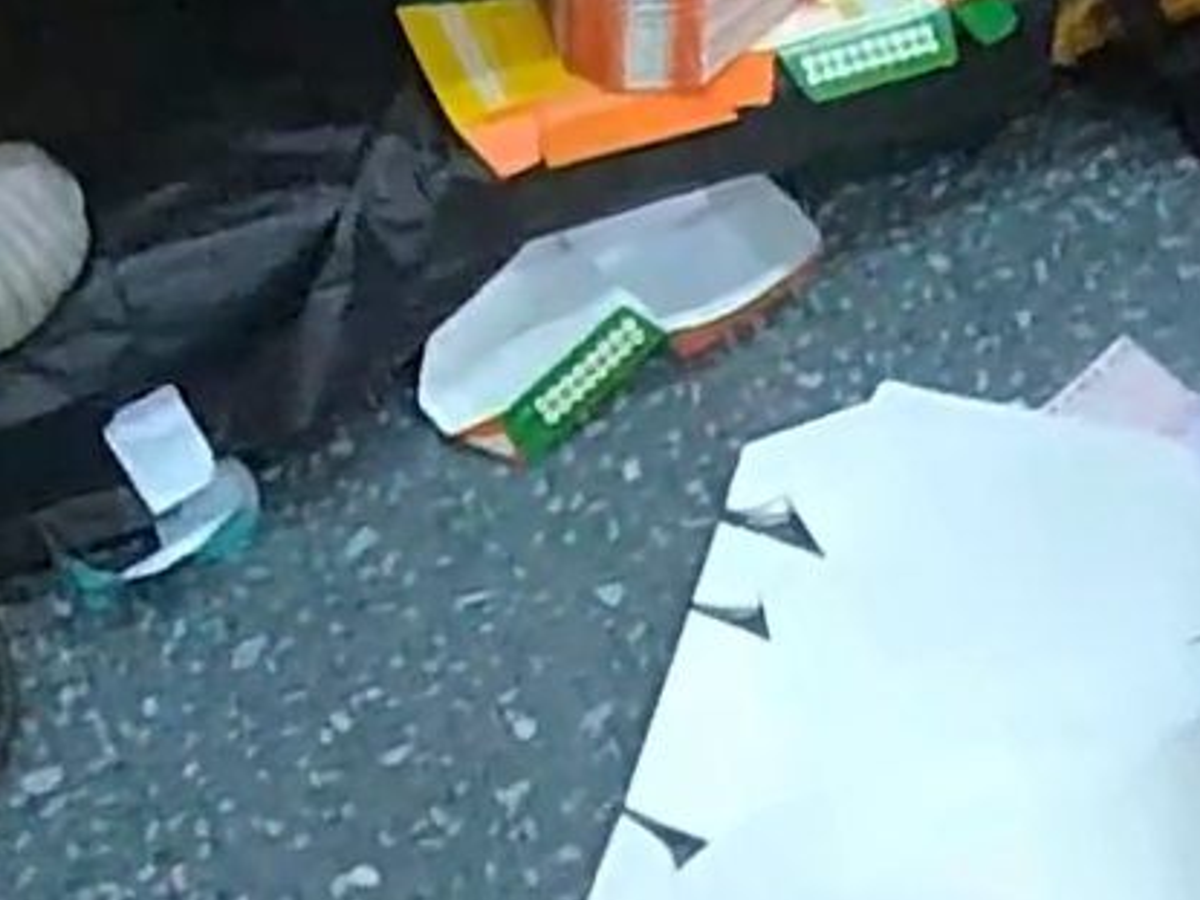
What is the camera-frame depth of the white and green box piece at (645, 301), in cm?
98.2
